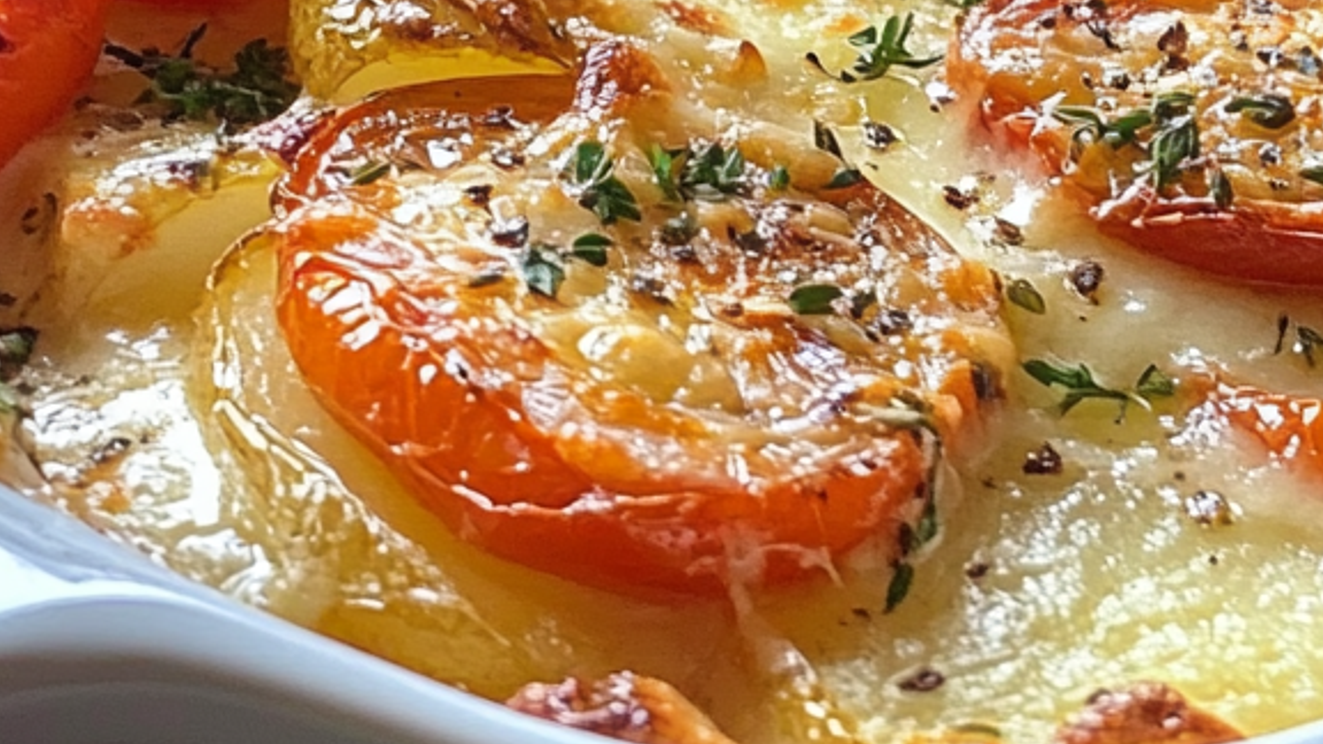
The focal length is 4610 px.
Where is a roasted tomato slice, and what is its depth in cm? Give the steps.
Location: (630, 336)
Edge pixels: (276, 230), (975, 428)
Size in pixels = √((975 - 276)² + (428 - 230)²) = 727 px
True size ≈ 5.7 cm
Depth = focal length · true size / size in pixels = 4610 · 5.7 / 727 = 36.1 cm
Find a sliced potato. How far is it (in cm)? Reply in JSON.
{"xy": [1151, 598], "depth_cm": 35.6}
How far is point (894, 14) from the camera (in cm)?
40.6
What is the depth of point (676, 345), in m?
0.36
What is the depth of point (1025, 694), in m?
0.35
